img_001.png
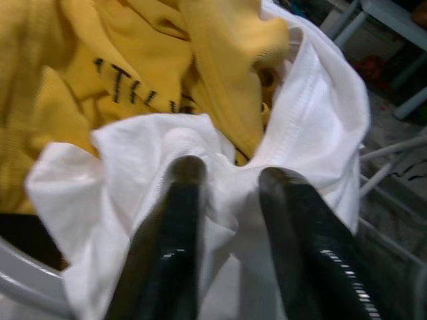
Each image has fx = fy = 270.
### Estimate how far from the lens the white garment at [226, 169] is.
approximately 13.4 cm

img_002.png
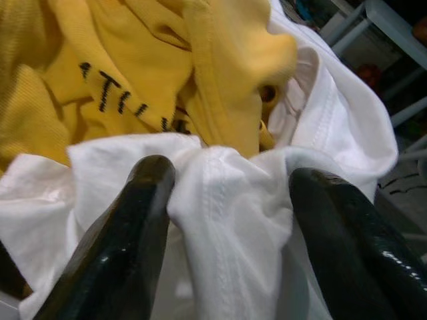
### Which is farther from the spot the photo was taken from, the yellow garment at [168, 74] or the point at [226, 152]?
the yellow garment at [168, 74]

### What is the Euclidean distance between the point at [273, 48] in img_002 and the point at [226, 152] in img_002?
approximately 8.9 cm

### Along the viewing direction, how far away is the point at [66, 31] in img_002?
approximately 12.8 cm

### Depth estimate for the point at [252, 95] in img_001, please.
approximately 16.5 cm

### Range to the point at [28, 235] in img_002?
approximately 11.0 cm

